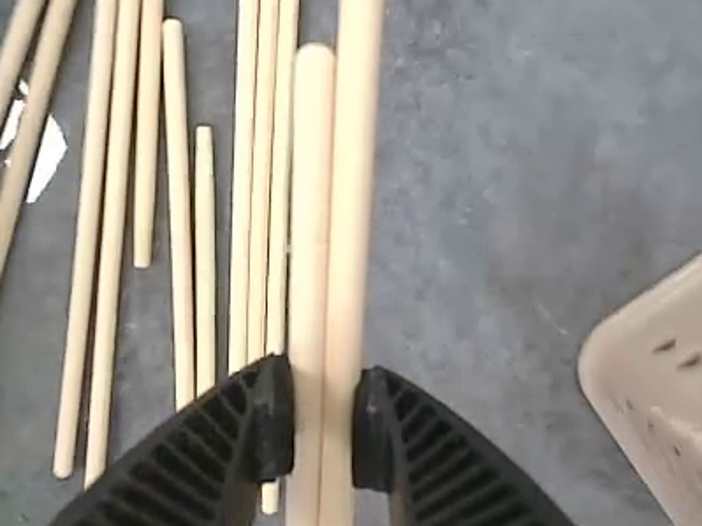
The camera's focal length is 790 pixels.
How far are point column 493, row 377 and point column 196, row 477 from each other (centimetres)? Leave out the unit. 16.5
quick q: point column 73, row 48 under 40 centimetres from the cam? yep
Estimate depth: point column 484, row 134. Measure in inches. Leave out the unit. 9.5
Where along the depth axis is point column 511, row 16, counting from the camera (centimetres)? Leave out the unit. 23.4
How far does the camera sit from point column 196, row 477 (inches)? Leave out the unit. 4.1
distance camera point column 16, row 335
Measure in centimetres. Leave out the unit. 24.7
